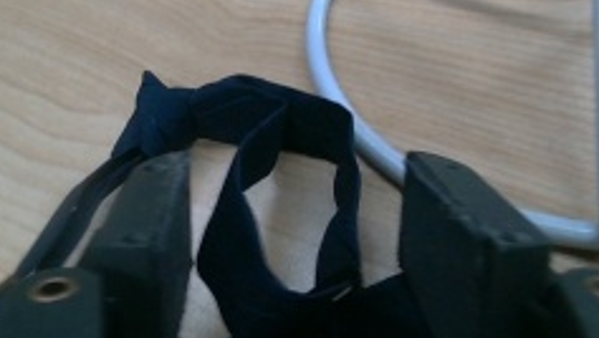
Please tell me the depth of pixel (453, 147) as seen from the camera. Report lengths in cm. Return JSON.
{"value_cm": 13.0}
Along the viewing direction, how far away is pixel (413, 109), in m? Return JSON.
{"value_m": 0.138}
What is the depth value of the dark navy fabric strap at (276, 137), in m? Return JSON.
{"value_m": 0.119}
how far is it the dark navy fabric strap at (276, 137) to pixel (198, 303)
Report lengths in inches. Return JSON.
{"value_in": 1.5}
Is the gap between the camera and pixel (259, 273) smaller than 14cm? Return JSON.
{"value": true}
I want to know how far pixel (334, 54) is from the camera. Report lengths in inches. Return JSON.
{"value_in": 6.0}
